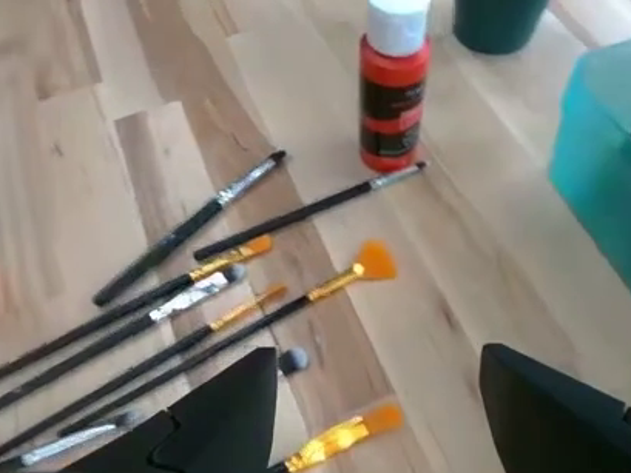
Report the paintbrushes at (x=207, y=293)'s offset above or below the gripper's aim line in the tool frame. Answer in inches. Move the gripper 1.6in down.
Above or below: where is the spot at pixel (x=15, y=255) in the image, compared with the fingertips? In the image, the spot at pixel (x=15, y=255) is above the fingertips.
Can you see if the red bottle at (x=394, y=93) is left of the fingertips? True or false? false
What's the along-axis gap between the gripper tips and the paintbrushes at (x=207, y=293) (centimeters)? 13.9cm.
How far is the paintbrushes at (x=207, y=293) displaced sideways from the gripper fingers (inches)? I'd say 3.1in left.
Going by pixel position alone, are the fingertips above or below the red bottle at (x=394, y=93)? The fingertips appear below the red bottle at (x=394, y=93) in the shot.
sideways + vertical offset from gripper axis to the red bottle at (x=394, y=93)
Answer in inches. It's 0.6in right and 2.2in up in the gripper's frame.
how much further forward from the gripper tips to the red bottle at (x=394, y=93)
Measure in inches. Around 6.3in forward.
